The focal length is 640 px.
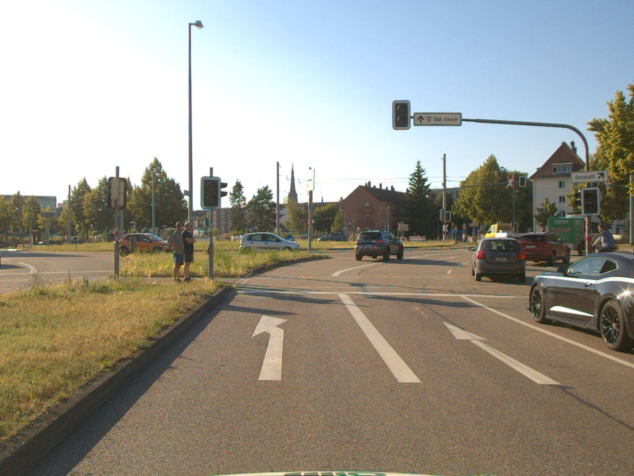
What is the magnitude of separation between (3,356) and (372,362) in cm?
415

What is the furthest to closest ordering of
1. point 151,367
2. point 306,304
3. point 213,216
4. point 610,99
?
point 610,99 → point 213,216 → point 306,304 → point 151,367

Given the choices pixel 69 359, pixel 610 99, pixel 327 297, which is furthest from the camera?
pixel 610 99

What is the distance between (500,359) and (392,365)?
4.89 feet

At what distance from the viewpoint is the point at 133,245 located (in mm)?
37931

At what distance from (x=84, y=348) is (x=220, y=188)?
13384mm

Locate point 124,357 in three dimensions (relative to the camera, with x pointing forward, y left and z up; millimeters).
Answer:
(6871, 2083, -1236)

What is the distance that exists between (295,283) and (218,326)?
9219 millimetres

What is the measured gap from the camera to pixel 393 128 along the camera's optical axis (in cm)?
2294

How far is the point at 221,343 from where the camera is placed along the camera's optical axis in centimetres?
888

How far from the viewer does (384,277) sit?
2278 centimetres

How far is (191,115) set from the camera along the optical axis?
84.9 feet

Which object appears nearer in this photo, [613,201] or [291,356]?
[291,356]

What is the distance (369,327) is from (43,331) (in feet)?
16.6

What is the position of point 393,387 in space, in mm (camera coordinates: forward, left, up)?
(6582, -781, -1458)

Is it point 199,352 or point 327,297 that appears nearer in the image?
point 199,352

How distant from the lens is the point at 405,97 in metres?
23.4

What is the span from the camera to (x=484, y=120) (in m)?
23.3

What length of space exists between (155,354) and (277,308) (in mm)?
5394

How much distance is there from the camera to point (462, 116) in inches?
917

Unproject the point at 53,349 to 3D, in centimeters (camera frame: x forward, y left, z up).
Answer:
(725, 301, -121)

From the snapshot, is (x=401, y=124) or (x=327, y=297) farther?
(x=401, y=124)

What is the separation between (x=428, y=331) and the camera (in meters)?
10.3
